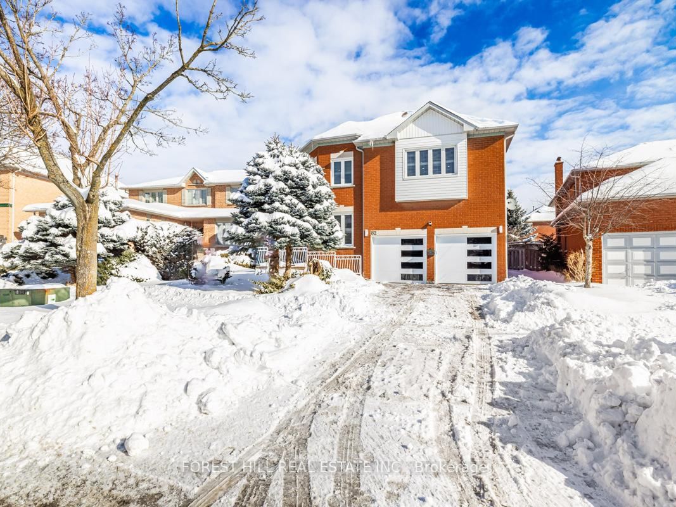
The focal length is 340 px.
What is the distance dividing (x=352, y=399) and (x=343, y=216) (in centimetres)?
1413

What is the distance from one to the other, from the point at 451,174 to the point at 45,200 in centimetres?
2805

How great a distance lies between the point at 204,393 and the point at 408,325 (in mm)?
4812

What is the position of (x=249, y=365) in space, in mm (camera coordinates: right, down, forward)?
(-1331, 1684, 5084)

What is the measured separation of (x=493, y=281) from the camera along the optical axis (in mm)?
15207

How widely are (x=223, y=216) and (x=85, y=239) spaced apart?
21807 mm

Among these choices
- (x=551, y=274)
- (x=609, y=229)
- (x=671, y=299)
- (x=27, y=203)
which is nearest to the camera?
(x=671, y=299)

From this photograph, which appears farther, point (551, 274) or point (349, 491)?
point (551, 274)

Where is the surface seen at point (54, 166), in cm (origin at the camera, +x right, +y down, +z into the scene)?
(-594, -181, 705)

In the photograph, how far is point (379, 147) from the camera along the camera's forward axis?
1710 cm

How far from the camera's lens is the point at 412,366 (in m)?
5.31

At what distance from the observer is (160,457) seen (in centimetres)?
327

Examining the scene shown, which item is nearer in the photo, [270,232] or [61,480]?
[61,480]

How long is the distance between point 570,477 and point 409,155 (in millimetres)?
15343

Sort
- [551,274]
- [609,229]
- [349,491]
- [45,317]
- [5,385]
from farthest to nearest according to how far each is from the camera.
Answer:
[551,274] > [609,229] > [45,317] > [5,385] > [349,491]

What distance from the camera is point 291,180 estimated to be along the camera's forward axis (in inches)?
519

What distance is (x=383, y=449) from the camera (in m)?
3.28

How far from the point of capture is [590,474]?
113 inches

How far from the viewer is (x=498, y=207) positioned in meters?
15.4

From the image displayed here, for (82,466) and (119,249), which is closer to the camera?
(82,466)

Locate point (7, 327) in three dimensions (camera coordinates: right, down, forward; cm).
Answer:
(-513, 114, 523)

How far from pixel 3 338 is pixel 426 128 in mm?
16169

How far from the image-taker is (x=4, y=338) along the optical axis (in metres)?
5.08
